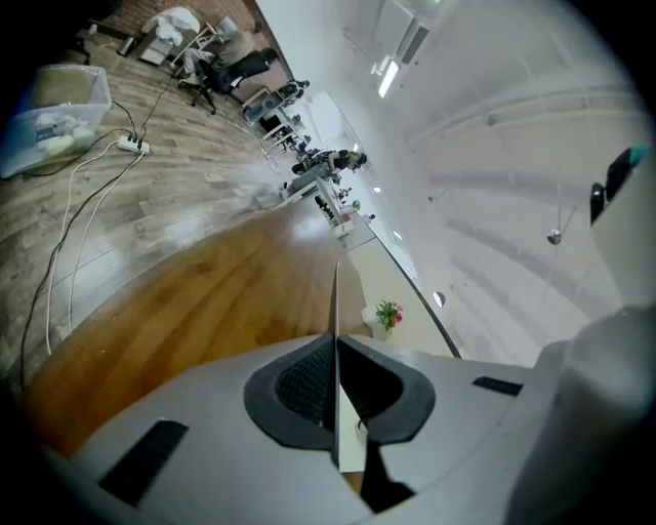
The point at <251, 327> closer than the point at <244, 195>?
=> yes
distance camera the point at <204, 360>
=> 83 millimeters
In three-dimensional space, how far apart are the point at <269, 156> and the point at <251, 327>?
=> 3569 millimeters
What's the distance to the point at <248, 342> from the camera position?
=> 127 millimeters
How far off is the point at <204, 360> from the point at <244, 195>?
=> 1792 millimeters
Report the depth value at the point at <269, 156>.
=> 2713 millimeters
